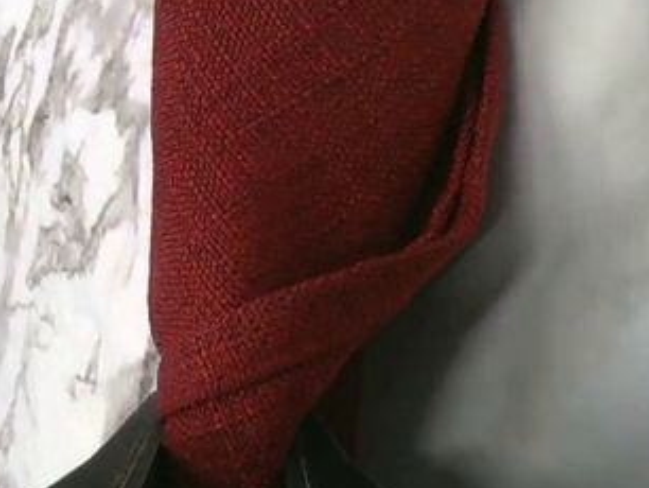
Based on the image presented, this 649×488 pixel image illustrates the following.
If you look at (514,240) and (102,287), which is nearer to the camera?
(514,240)

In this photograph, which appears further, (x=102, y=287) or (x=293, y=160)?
(x=102, y=287)

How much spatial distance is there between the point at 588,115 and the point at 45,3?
23.3 centimetres

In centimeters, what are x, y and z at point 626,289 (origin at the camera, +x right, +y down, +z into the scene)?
(4.0, 0.6, 11.3)

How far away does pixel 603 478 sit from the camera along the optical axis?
0.376ft

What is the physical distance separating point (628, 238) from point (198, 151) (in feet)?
0.198

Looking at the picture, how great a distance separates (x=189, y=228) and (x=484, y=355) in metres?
0.050

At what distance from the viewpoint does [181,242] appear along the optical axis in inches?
4.87

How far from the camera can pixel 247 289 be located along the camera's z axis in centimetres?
11.8

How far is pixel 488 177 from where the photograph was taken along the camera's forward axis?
5.19 inches

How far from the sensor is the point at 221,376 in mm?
112

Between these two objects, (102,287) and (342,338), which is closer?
(342,338)

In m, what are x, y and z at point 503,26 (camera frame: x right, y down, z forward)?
(0.027, -0.033, 0.130)

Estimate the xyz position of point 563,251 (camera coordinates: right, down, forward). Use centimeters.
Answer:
(3.4, 0.1, 12.1)

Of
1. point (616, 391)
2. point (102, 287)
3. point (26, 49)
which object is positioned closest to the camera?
point (616, 391)

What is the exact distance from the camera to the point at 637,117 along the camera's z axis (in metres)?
0.113

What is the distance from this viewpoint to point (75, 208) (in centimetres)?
27.3

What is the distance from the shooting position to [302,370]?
0.374 feet

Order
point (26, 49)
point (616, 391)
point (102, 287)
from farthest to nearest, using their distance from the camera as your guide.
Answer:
point (26, 49) > point (102, 287) > point (616, 391)

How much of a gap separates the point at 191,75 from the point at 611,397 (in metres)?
0.074

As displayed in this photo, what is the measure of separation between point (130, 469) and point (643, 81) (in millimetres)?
83

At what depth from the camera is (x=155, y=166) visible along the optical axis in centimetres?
13.1

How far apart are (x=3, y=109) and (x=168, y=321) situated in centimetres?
24.9
